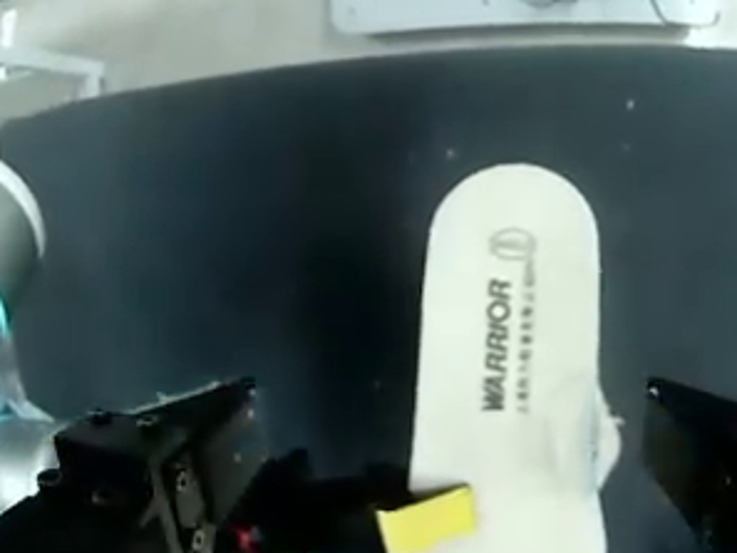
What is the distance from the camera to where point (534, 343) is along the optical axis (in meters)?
0.188

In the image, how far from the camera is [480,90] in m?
0.324

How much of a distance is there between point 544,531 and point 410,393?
0.656 feet

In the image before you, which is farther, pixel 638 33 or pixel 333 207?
pixel 638 33

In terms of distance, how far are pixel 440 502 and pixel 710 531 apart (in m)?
0.135

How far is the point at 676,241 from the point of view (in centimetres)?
30.1

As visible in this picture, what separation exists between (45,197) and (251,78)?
0.957 feet

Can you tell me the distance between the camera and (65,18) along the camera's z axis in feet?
4.415

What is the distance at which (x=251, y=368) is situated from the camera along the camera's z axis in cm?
42.7

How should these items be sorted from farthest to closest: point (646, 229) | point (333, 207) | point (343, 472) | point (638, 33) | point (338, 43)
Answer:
point (338, 43) > point (638, 33) > point (343, 472) > point (333, 207) > point (646, 229)

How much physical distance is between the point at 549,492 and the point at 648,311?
0.184 meters

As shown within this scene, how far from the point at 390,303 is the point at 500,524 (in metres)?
0.201

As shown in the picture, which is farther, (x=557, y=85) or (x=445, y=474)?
(x=557, y=85)

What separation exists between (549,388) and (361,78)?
0.255m

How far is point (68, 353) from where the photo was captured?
0.516 m

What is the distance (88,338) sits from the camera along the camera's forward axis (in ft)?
1.631

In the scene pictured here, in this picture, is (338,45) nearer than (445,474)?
No

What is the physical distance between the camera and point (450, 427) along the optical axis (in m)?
0.198

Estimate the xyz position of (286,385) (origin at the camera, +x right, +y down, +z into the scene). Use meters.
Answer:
(-0.068, 0.089, 0.419)

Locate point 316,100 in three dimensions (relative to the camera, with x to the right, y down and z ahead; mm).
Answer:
(-40, -126, 363)

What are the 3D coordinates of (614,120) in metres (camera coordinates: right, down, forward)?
(0.157, -0.099, 0.300)

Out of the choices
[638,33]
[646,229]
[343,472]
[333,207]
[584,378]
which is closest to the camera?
[584,378]

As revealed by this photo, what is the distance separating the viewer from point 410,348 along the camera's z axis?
1.236 feet
